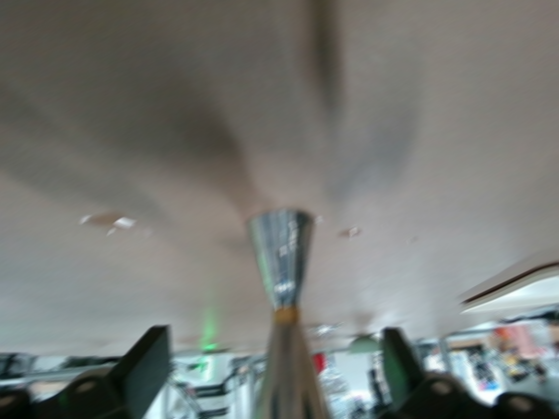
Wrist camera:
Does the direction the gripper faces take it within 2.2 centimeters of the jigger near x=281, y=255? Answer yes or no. no
